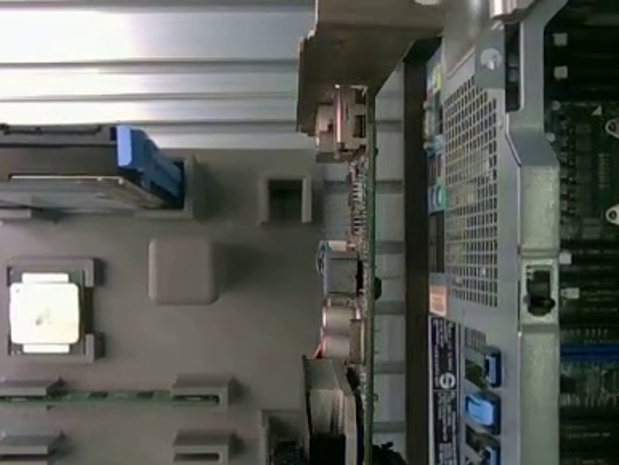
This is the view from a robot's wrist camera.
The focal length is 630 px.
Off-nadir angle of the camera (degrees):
4
